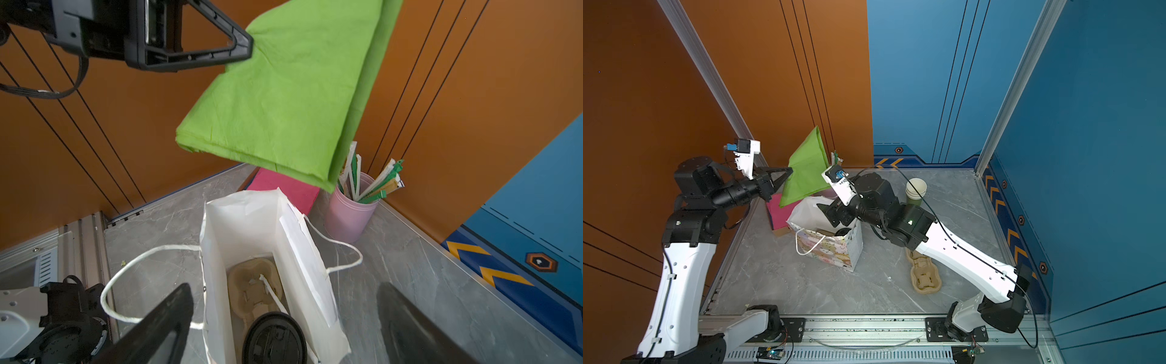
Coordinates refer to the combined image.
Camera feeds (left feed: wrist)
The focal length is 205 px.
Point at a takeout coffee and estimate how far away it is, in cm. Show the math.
Location: (274, 338)
Edges: (245, 337), (304, 337)
Size in the image = 304 - 245 = 59 px
Real size ≈ 7.9 cm
Distance = focal length * real size / size in the image = 205 * 7.9 / 59 = 27.4 cm
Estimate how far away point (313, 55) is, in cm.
14.8
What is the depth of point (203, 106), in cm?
17.1
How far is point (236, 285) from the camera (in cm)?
43.1
